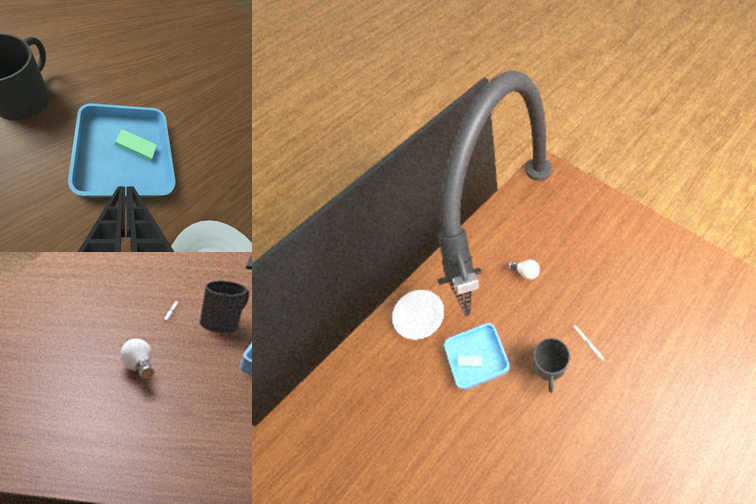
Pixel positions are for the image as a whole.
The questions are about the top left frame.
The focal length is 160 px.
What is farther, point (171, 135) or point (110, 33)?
point (110, 33)

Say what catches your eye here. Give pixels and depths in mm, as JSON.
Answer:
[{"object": "block", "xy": [136, 145], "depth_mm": 251}, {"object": "mug", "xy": [24, 83], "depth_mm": 212}, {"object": "tray", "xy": [115, 161], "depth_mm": 249}]

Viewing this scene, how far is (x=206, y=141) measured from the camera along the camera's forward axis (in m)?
0.294

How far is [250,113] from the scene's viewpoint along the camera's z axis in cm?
34.3

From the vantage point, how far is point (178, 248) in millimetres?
199

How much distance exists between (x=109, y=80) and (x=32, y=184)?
22.2 cm

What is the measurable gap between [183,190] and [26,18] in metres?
0.486

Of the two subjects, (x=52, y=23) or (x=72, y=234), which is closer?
(x=72, y=234)

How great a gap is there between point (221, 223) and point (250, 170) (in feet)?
0.398

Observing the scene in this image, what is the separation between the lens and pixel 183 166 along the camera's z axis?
10.45 inches

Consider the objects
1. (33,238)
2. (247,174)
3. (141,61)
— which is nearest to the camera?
(33,238)

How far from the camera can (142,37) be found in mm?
408

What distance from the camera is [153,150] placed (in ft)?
0.824

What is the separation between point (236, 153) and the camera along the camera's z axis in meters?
0.292

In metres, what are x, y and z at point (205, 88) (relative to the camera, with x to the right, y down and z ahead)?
(0.176, -0.083, 0.357)

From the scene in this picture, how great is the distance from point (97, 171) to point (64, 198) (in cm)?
5.6

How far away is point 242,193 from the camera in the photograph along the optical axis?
10.21 inches

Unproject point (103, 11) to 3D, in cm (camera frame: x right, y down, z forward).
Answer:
(-6.0, -30.6, 43.4)
